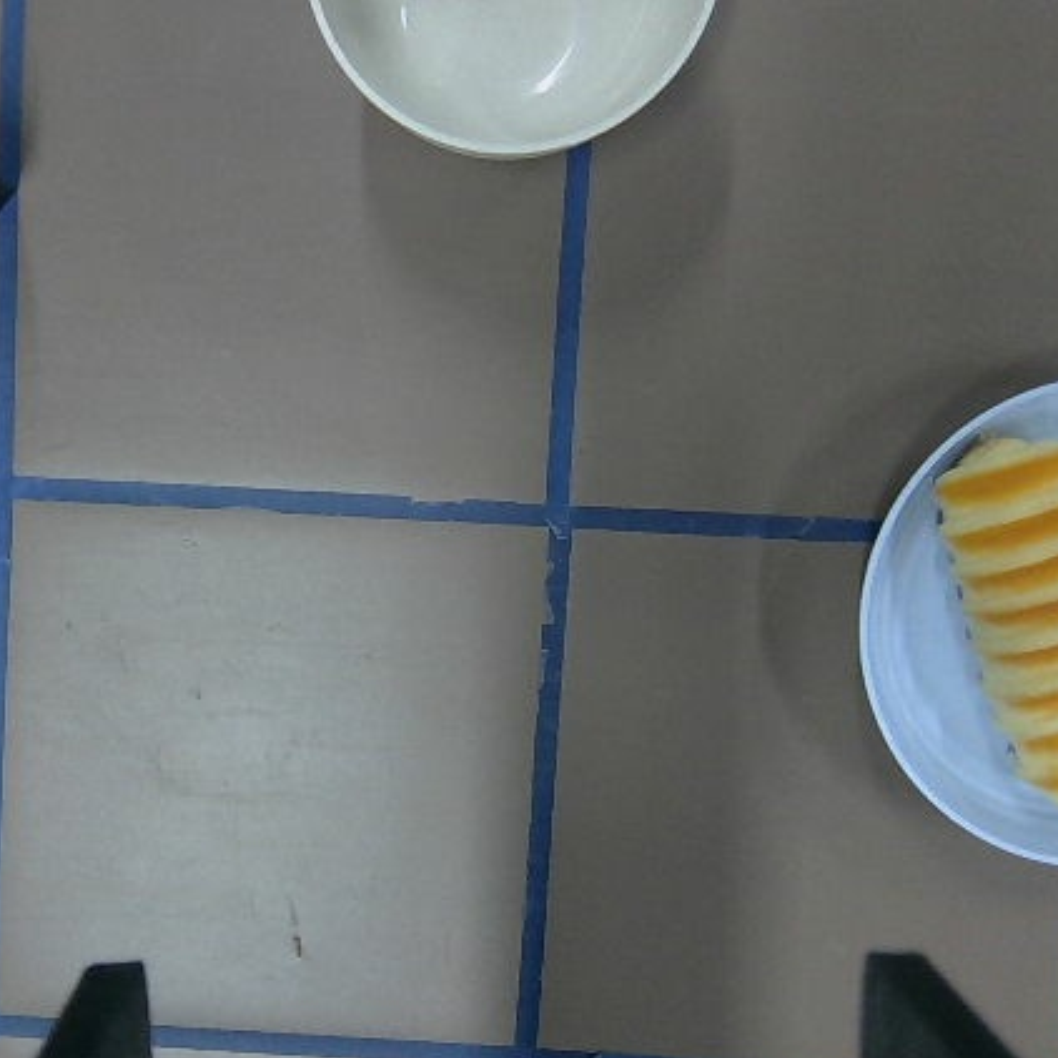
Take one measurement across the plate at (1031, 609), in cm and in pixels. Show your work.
Actual size ≈ 19.2 cm
Opposite edges: (1031, 392), (1031, 858)
Apparent size = 858 - 392 = 466 px
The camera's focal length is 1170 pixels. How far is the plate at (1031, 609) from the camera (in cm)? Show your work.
Distance from the camera = focal length * actual size / apparent size = 1170 * 19.2 / 466 = 48.2 cm
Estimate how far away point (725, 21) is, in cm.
46.7
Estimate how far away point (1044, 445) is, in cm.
47.1
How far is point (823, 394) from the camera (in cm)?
48.6
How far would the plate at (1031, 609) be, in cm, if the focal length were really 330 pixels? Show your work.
Distance from the camera = focal length * actual size / apparent size = 330 * 19.2 / 466 = 13.6 cm
